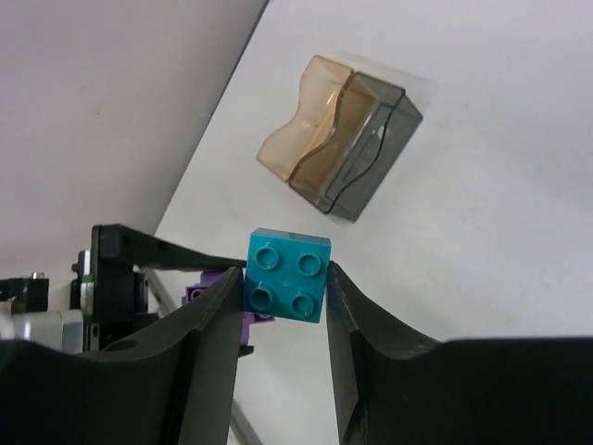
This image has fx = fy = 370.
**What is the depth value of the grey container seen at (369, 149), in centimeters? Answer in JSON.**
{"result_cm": 47.1}

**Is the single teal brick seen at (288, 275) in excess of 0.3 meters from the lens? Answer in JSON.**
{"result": false}

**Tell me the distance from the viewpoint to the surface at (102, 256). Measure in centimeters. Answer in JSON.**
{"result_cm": 22.2}

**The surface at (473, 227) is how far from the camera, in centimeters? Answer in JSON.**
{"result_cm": 37.1}

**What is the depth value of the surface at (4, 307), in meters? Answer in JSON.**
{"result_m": 0.162}

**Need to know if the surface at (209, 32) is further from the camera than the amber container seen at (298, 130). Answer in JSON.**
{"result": true}

